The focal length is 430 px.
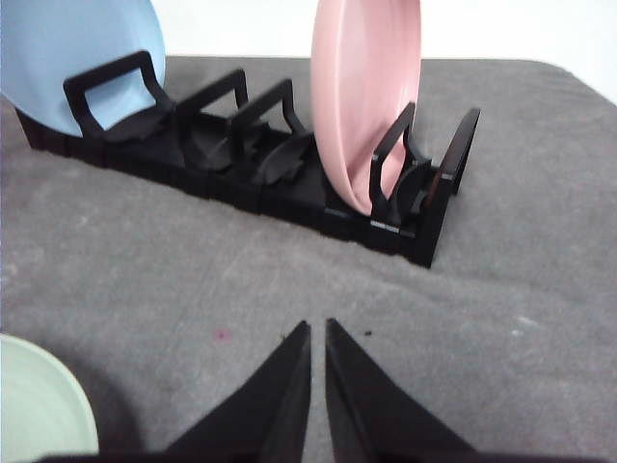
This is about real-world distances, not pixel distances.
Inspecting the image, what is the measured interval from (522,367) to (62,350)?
0.266 metres

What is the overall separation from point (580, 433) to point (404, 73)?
0.298 m

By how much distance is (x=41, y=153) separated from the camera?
0.424m

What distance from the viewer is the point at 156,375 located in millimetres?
242

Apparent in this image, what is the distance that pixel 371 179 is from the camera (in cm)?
30.7

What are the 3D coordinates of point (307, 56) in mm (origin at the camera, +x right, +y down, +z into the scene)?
(-16, -272, 683)

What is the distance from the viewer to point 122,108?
44.2 centimetres

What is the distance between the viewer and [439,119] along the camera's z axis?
1.703 ft

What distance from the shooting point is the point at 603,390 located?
0.804 feet

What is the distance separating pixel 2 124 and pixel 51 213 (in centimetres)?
20.0

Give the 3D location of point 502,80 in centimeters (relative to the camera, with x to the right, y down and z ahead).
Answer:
(26.8, -21.6, 63.4)

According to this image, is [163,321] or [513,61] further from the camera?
[513,61]

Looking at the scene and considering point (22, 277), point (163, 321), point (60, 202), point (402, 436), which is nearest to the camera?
point (402, 436)

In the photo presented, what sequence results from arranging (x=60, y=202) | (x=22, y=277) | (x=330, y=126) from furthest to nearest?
(x=60, y=202) > (x=22, y=277) > (x=330, y=126)

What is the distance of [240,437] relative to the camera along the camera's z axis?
70 millimetres

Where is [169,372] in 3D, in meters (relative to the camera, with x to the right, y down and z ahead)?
(-0.082, 0.079, 0.244)

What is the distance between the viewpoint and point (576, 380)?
0.818 feet

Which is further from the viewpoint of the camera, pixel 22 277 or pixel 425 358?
pixel 22 277

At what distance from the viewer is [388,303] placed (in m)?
0.289

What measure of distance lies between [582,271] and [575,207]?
8.8cm

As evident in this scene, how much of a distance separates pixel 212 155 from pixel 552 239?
0.292 m

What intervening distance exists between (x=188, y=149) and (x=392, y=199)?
0.174 metres

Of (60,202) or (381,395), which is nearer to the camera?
(381,395)
